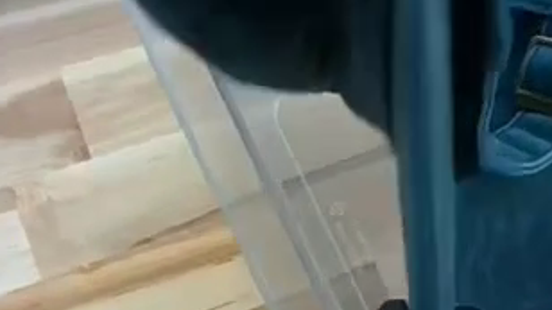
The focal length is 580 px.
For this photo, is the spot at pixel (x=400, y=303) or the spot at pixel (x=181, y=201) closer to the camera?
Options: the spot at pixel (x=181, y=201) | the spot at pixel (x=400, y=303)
the spot at pixel (x=400, y=303)

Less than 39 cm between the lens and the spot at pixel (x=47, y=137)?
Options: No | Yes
Yes

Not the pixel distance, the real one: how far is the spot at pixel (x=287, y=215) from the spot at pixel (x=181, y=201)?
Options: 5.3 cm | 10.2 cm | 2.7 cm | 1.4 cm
5.3 cm

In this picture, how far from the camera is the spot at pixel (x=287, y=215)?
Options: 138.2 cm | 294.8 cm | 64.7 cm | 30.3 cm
30.3 cm

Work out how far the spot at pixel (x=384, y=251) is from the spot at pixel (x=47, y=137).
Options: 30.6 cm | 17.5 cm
17.5 cm

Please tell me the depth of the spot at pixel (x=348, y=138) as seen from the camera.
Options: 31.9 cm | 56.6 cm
31.9 cm

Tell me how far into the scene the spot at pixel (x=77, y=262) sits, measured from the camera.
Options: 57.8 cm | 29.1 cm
29.1 cm

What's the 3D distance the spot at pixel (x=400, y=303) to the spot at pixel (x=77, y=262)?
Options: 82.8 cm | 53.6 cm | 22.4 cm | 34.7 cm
22.4 cm

